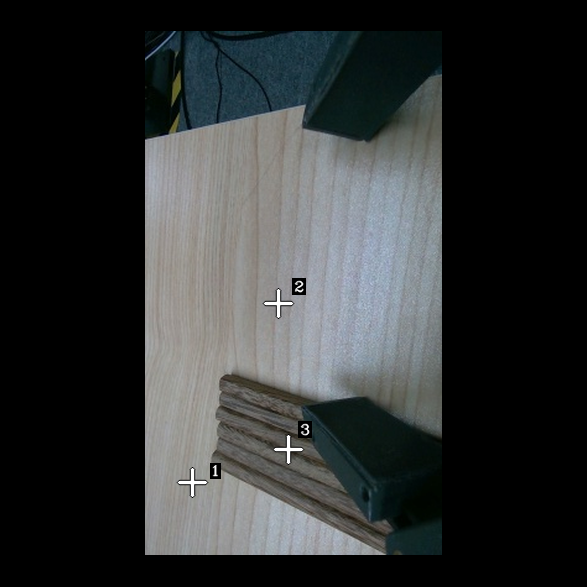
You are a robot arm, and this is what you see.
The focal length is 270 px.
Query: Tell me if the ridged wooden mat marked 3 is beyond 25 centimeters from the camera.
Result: nope
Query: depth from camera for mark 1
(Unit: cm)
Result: 13.5
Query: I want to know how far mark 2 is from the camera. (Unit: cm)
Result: 11.2
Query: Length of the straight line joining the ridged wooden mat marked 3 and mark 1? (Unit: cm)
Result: 6.8
